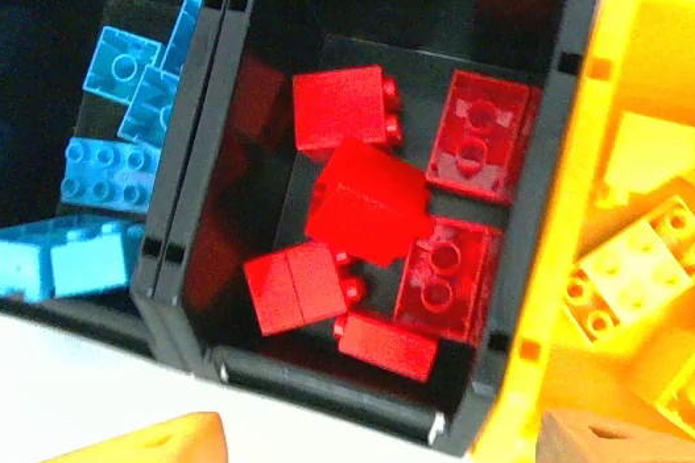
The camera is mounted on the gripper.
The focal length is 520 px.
Camera's view: is leftward or rightward the way to push the blue brick at x=123, y=52 so it ends up touching the yellow-orange lego at x=686, y=116?

rightward

With x counting up from the image's left edge, would assigning the yellow-orange lego at x=686, y=116's x to the blue brick at x=123, y=52 by mistake give an x that is too small or too large?

too large

